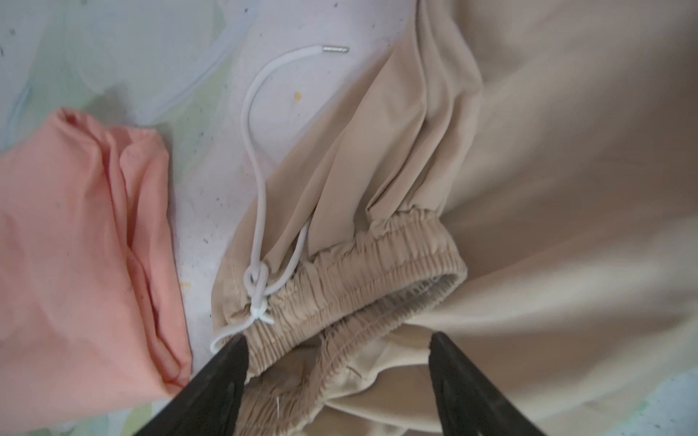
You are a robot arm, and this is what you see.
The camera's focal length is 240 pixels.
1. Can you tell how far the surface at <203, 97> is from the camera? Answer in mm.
200 mm
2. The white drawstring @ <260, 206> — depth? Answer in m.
0.173 m
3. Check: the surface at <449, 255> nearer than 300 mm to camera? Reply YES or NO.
YES
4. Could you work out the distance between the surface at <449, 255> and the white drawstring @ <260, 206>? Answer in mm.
124 mm
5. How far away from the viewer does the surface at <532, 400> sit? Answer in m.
0.110 m
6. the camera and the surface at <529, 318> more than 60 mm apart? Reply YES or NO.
YES
